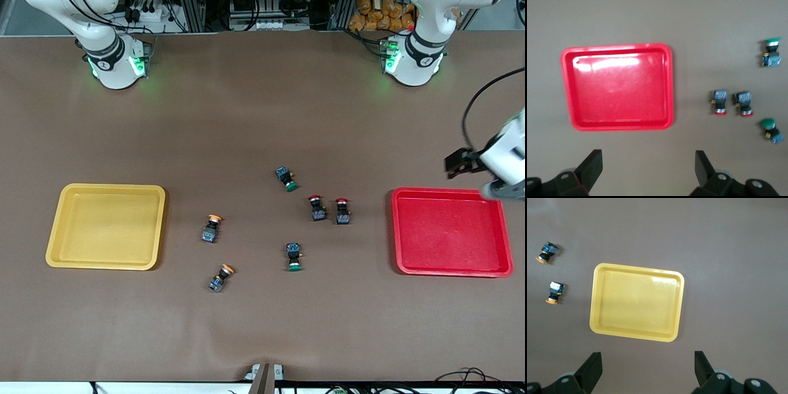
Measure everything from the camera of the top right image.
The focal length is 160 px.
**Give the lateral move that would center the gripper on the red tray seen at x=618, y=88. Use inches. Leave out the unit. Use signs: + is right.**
-4.7

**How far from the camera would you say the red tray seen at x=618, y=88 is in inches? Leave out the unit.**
20.0

